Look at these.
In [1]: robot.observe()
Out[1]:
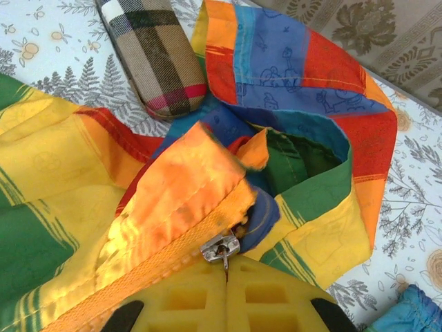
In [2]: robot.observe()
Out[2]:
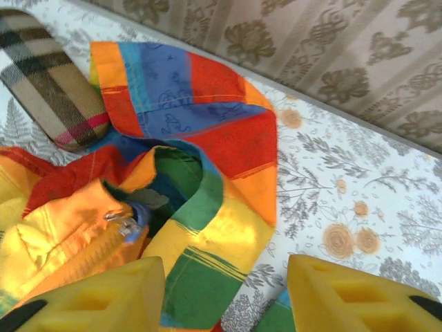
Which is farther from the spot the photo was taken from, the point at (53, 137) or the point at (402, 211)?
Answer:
the point at (402, 211)
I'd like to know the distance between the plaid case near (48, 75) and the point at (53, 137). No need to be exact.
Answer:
roughly 2 inches
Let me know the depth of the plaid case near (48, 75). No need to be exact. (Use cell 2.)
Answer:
roughly 10 inches
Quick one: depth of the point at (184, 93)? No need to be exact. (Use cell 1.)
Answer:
roughly 9 inches
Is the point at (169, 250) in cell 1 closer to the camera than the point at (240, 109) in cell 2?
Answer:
yes
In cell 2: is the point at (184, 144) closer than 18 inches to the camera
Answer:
yes
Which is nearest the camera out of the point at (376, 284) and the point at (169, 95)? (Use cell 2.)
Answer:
the point at (376, 284)
